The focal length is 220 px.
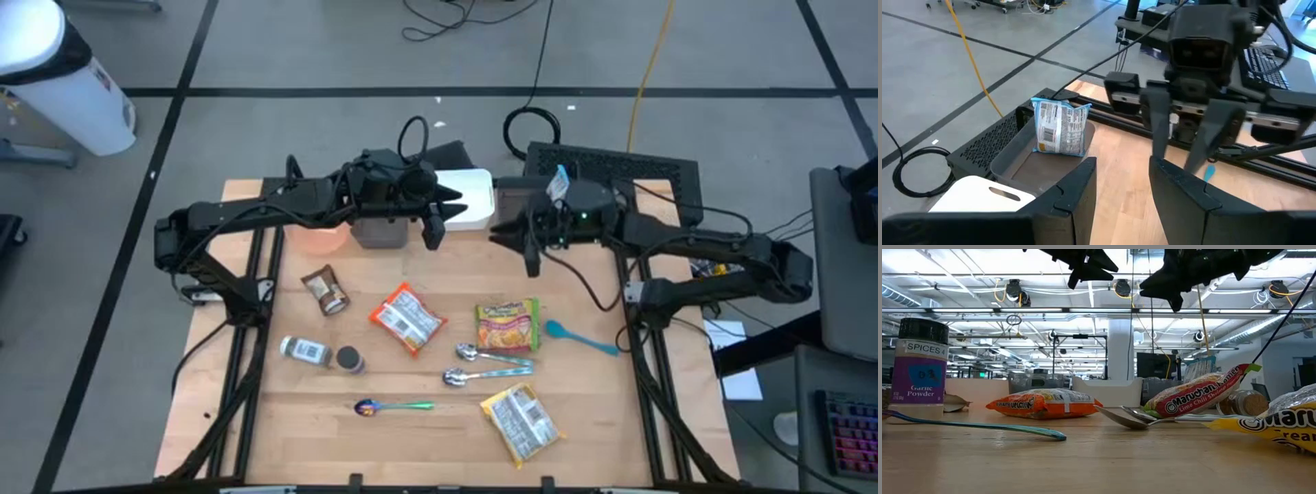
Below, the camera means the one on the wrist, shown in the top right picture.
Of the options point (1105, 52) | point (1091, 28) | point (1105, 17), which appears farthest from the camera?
point (1105, 17)

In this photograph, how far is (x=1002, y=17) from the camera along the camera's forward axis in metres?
3.541

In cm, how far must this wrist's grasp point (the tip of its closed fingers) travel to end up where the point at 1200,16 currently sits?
13.8

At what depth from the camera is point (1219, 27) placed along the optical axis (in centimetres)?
16.4

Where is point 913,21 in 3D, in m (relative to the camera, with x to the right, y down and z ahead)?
(-2.587, -1.424, 3.007)

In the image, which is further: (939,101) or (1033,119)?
(939,101)

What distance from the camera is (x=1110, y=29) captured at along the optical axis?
3730 millimetres

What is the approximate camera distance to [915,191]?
121.3cm

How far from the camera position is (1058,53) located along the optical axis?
2831 millimetres

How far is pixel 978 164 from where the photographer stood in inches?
30.72

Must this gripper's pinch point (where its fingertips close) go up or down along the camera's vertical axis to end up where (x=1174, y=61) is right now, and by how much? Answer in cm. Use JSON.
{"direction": "up", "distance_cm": 7.7}

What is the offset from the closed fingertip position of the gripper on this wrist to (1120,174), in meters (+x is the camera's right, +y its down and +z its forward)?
(0.034, 0.092, 0.385)

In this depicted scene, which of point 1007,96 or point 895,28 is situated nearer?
point 1007,96

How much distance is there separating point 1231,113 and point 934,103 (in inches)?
89.05

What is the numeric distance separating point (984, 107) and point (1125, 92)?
76.36 inches

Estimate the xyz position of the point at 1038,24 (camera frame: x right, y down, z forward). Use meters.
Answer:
(-0.996, -1.616, 3.520)

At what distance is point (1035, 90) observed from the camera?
7.089ft

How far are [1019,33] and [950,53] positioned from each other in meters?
0.980

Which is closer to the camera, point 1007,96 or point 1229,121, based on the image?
point 1229,121

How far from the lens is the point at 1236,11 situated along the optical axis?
0.163 m

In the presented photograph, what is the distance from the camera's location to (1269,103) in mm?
176

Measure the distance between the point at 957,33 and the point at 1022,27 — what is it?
88.2cm

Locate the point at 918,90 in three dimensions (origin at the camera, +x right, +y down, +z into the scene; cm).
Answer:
(-162.5, -30.3, 194.2)

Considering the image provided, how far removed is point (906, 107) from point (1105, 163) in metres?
2.031

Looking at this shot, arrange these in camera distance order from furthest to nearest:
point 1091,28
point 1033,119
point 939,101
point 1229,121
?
point 1091,28
point 939,101
point 1033,119
point 1229,121

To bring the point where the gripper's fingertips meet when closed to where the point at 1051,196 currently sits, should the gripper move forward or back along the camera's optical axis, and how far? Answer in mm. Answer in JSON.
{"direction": "back", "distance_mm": 43}

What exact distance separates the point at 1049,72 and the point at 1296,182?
2328 mm
